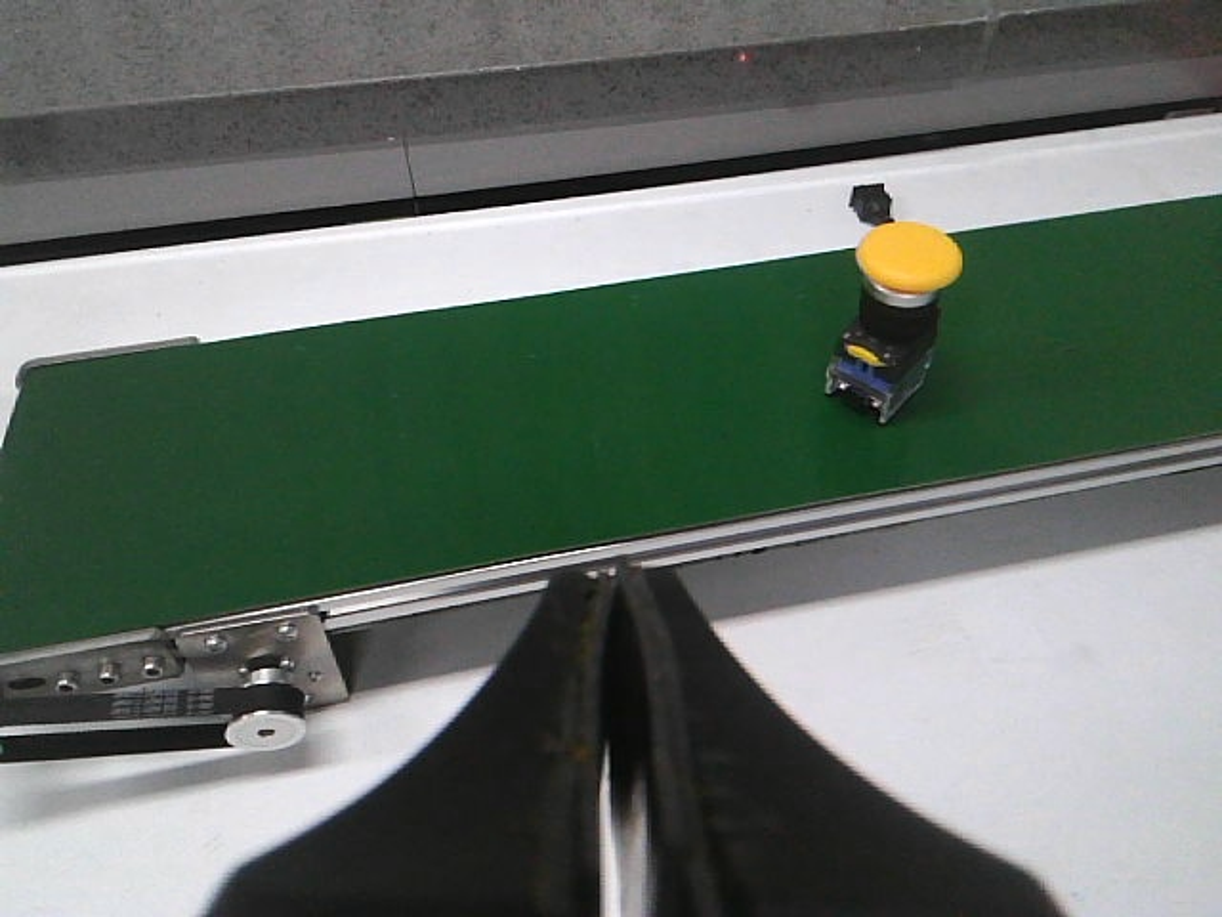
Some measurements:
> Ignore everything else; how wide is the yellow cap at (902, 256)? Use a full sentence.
The physical width of the yellow cap at (902, 256) comes out to 0.036 meters.
